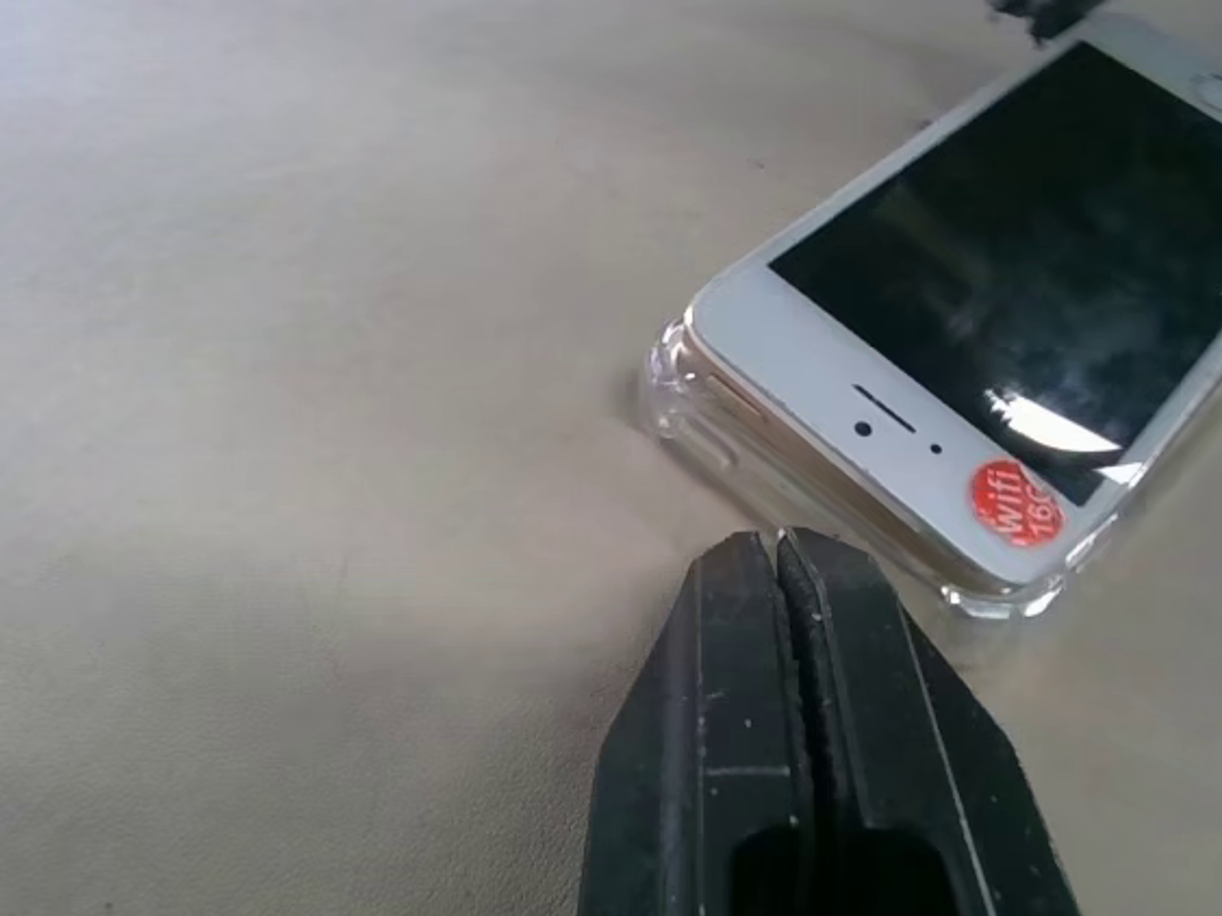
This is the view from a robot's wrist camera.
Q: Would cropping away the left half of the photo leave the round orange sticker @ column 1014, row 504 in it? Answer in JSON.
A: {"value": "yes"}
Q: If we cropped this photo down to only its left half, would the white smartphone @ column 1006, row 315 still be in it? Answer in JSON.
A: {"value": "no"}
